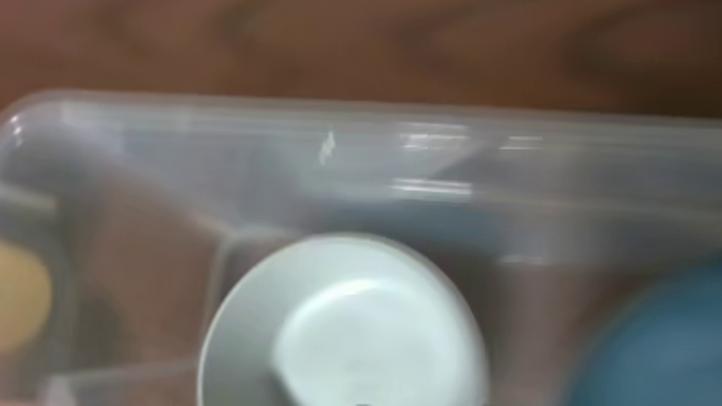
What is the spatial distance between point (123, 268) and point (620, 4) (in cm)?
29.7

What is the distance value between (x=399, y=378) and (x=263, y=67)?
19.0 cm

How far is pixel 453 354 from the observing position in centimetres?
24.5

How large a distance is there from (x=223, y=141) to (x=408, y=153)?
5.7cm

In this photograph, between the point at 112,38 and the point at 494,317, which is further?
the point at 112,38

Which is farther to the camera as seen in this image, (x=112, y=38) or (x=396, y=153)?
(x=112, y=38)

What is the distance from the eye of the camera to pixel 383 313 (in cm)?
25.7

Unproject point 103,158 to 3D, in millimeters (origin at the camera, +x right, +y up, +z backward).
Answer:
(-87, 15, -210)

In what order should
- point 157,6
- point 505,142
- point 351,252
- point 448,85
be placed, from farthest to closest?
point 157,6, point 448,85, point 351,252, point 505,142

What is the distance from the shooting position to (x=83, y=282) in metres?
0.22

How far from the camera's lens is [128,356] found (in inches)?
12.56

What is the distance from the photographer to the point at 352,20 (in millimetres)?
331

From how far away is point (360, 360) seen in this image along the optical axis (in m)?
0.26

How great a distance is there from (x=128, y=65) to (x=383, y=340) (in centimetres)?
23.3

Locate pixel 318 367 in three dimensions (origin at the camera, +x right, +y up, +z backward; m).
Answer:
(-0.018, -0.074, -0.261)

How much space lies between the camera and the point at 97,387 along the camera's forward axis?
32.2 cm

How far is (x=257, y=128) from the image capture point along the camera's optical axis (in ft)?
0.57

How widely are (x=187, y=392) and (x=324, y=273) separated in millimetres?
112

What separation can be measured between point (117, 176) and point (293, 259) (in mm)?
72

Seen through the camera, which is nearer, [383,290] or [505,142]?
[505,142]

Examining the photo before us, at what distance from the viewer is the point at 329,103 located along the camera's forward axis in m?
0.32

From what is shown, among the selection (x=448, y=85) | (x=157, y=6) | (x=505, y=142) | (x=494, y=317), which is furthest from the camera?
(x=157, y=6)

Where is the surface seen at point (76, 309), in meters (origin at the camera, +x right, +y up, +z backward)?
(-0.102, -0.039, -0.220)
